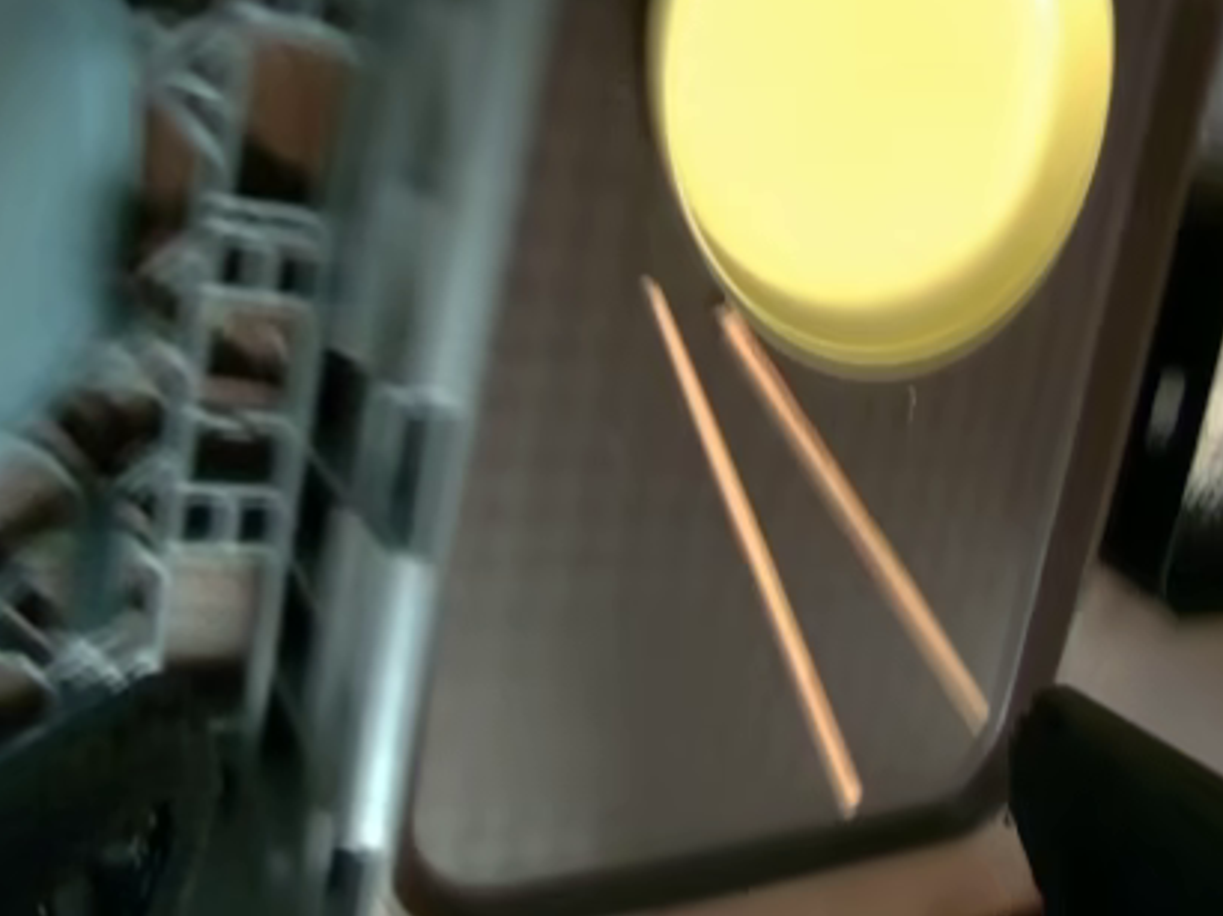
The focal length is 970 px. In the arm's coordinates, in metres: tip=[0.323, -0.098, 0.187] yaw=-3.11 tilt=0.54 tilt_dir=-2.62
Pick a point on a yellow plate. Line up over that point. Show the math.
Yellow plate: at (887, 22)
Where the gripper would land: (284, 379)
Offset right in the image ≈ 0.198 m
Offset up in the image ≈ 0.105 m
Image right, in the arm's axes = (cos(yaw), sin(yaw)) = (cos(-3.11), sin(-3.11)) = (-1.000, -0.032)
Image up, in the arm's axes = (-sin(yaw), cos(yaw)) = (0.032, -1.000)
Move = offset right × image right + offset up × image up = 0.198 × (-1.000, -0.032) + 0.105 × (0.032, -1.000) = (-0.195, -0.111) m
New position = tip + move = (0.323, -0.098) + (-0.195, -0.111) = (0.128, -0.209) m
Length of the move = √((-0.195)² + (-0.111)²) = 0.224 m
Lined up already (within 0.02 m)? 0.224 ≥ 0.02, so no
